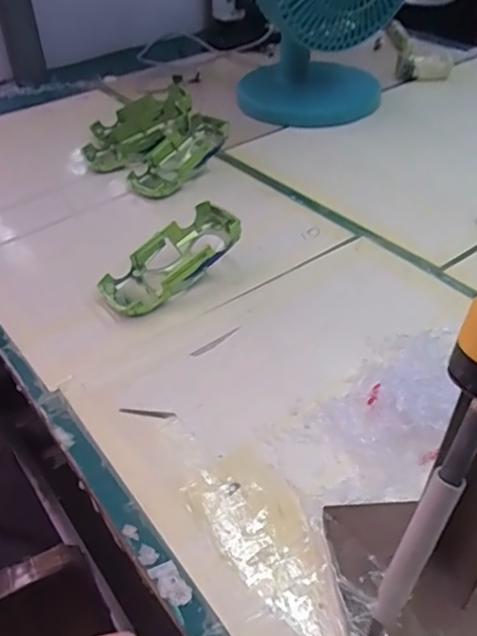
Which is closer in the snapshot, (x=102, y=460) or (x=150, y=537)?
(x=150, y=537)

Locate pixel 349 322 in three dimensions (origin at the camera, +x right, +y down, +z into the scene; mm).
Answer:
(91, 4, 477)

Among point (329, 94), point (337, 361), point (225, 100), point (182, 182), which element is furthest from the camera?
point (225, 100)

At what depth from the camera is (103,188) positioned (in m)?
0.647

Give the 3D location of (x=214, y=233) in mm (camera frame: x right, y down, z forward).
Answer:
(-22, -78, 539)

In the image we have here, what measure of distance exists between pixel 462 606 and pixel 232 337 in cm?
24.4

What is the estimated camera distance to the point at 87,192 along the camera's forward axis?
640 mm

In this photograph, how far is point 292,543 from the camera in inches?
13.16

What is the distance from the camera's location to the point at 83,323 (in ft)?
1.564

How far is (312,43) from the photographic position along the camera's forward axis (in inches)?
27.69

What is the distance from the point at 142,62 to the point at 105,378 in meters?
0.683

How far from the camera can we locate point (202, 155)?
0.648 meters

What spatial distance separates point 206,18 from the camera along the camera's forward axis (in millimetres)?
1028

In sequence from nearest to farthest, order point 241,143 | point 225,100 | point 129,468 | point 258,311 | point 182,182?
point 129,468, point 258,311, point 182,182, point 241,143, point 225,100

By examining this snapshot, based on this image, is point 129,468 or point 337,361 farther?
point 337,361

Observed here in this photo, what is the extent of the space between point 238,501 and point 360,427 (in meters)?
0.097

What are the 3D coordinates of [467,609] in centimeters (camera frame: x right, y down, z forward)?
(11.5, 14.7, 29.4)

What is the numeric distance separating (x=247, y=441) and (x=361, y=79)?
0.618 m

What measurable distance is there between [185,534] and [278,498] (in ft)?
0.198

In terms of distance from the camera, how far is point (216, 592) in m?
0.316

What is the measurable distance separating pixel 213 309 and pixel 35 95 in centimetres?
55.9

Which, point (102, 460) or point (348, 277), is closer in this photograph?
point (102, 460)

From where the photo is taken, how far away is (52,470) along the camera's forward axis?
1285mm
